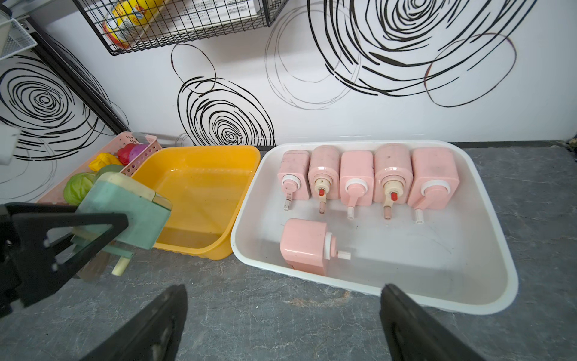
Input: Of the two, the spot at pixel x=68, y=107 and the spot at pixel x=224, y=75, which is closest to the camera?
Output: The spot at pixel x=224, y=75
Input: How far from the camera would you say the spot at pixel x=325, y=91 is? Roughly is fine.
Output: 46 cm
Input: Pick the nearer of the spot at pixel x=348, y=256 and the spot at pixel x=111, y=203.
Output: The spot at pixel x=111, y=203
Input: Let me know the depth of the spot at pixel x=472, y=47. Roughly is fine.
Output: 33 cm
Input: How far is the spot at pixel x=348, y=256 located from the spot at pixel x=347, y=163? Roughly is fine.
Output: 14 cm
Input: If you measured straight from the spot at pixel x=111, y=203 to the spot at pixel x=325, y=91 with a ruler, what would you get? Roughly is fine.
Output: 42 cm
